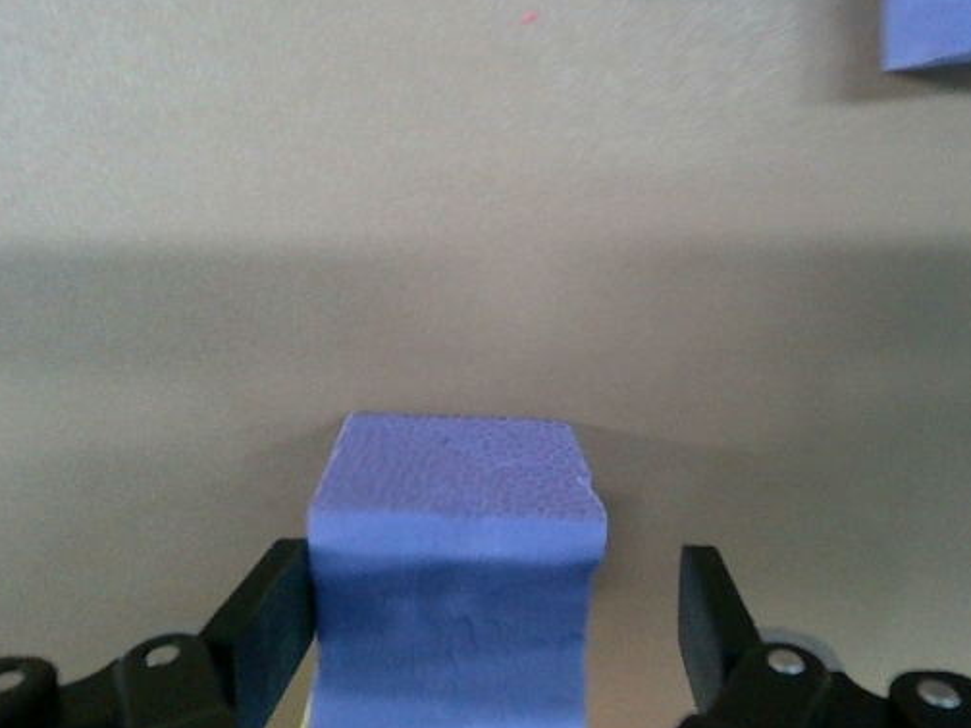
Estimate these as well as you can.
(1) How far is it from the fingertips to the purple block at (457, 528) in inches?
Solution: 1.2 inches
